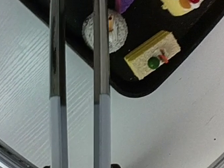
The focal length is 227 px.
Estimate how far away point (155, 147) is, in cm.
33.4
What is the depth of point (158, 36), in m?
0.277
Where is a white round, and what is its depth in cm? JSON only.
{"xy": [117, 33], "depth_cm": 25.7}
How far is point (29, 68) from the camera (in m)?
0.295
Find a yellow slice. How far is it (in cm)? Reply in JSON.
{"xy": [152, 55], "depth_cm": 26.2}
